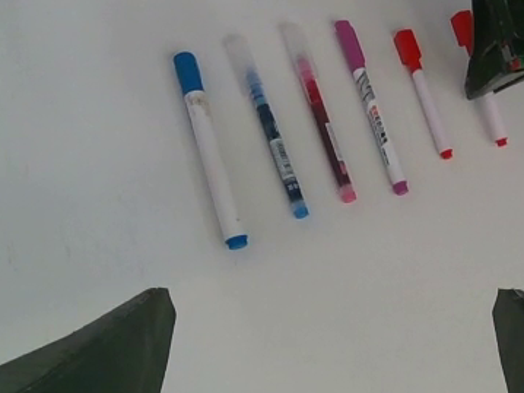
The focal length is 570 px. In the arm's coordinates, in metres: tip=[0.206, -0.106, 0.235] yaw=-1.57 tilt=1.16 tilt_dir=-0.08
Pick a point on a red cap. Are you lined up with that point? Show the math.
Red cap: at (410, 54)
Spot straight below the gripper: (274, 358)
Gap right in the image ~ 0.097 m
Gap up in the image ~ 0.224 m
Image right, in the arm's axes = (cos(yaw), sin(yaw)) = (cos(-1.57), sin(-1.57)) = (0.001, -1.000)
Image up, in the arm's axes = (-sin(yaw), cos(yaw)) = (1.000, 0.001)
Move = gap right * image right + gap up * image up = 0.097 * (0.001, -1.000) + 0.224 * (1.000, 0.001) = (0.224, -0.097) m
Target = tip + move = (0.206, -0.106) + (0.224, -0.097) = (0.430, -0.203) m
Length of the move = sqrt(0.224**2 + (-0.097)**2) = 0.244 m
Lined up (within 0.02 m)? 0.244 >= 0.02, so no
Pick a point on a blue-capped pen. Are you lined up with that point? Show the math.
Blue-capped pen: at (238, 51)
Spot straight below the gripper: (274, 358)
Gap right in the image ~ -0.032 m
Gap up in the image ~ 0.218 m
Image right, in the arm's axes = (cos(yaw), sin(yaw)) = (cos(-1.57), sin(-1.57)) = (0.001, -1.000)
Image up, in the arm's axes = (-sin(yaw), cos(yaw)) = (1.000, 0.001)
Move = gap right * image right + gap up * image up = -0.032 * (0.001, -1.000) + 0.218 * (1.000, 0.001) = (0.218, 0.032) m
Target = tip + move = (0.206, -0.106) + (0.218, 0.032) = (0.424, -0.074) m
Length of the move = sqrt(0.218**2 + 0.032**2) = 0.220 m
Lined up (within 0.02 m)? 0.220 >= 0.02, so no
